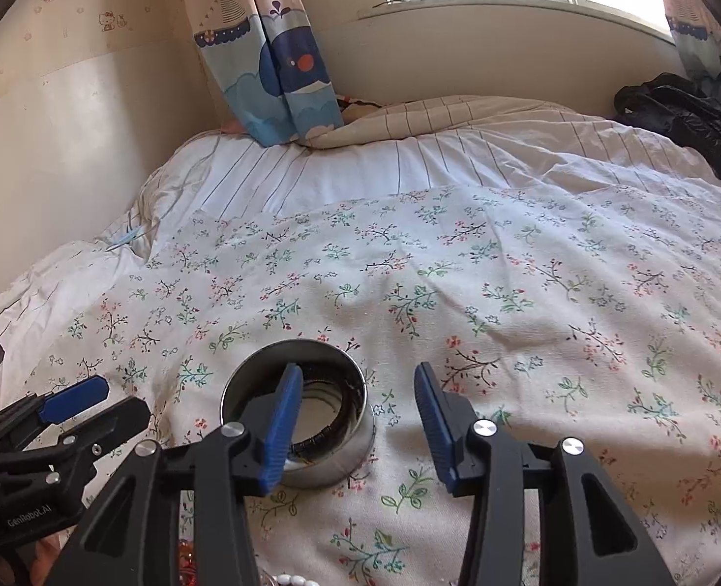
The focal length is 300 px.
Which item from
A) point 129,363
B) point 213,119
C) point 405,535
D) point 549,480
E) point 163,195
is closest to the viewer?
point 549,480

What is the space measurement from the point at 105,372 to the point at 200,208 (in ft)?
1.315

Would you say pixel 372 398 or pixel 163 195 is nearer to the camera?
pixel 372 398

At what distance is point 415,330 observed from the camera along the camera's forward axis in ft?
0.769

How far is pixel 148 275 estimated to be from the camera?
42.7 centimetres

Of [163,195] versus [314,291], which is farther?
[163,195]

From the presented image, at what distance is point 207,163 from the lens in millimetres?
641

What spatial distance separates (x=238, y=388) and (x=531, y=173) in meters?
0.530

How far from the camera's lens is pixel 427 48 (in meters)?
0.684

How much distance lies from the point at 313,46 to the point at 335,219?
652 mm

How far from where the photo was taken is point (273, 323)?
279 millimetres

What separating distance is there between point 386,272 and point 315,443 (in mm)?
172

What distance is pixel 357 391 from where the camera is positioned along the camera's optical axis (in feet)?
0.608

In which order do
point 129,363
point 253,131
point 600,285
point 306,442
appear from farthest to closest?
1. point 253,131
2. point 129,363
3. point 600,285
4. point 306,442

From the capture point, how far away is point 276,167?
697 mm

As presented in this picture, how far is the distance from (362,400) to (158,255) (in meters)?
0.502

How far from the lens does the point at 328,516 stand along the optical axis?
0.151m

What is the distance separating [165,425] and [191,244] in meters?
0.401

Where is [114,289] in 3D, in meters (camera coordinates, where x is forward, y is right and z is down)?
(0.365, -0.391, -0.008)

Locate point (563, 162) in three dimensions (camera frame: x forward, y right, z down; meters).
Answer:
(0.409, 0.357, -0.231)

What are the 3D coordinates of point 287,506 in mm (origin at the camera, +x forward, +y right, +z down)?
(160, -48, 141)

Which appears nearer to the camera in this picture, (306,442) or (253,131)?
(306,442)

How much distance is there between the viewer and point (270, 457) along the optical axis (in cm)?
7.1
